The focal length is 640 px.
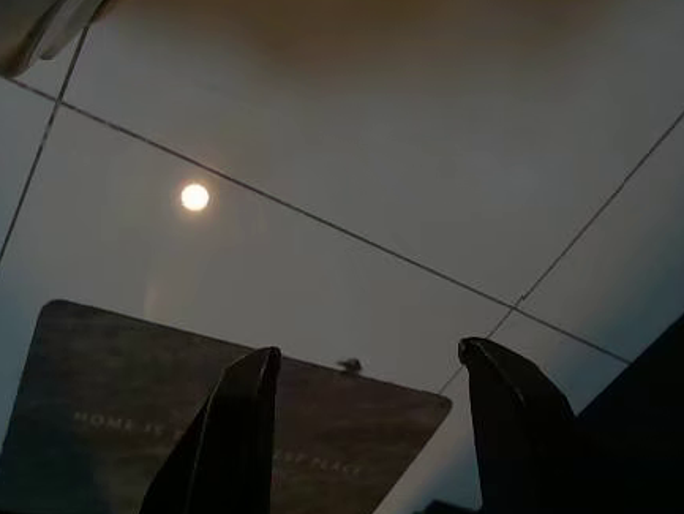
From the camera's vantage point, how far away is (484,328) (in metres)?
0.83

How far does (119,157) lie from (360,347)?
37.3 cm

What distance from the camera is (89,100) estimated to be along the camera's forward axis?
1.970 feet

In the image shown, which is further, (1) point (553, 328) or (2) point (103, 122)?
(1) point (553, 328)

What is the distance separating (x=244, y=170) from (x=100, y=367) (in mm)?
319

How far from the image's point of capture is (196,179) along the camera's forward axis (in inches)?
26.20

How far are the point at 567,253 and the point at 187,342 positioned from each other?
0.48m

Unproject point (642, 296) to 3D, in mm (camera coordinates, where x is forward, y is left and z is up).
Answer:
(845, -389, -51)

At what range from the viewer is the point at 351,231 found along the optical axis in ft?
2.39

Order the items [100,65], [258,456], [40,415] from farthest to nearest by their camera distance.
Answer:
[40,415] → [100,65] → [258,456]

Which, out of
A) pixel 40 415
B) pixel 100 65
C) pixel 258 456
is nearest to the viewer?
pixel 258 456

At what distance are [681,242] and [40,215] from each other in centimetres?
75.8

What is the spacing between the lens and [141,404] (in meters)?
0.81

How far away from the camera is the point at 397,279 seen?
0.77m

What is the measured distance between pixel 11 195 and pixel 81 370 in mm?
240

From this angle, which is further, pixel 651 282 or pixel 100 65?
pixel 651 282

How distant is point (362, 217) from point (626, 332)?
41.7cm

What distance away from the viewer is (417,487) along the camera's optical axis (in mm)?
982

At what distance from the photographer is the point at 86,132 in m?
0.62

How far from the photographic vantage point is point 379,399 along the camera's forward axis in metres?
0.87

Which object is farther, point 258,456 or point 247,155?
point 247,155

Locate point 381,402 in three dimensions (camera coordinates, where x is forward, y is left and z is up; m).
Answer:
(0.871, -0.053, -0.198)

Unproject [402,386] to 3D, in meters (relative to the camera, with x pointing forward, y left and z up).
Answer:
(0.861, -0.080, -0.174)
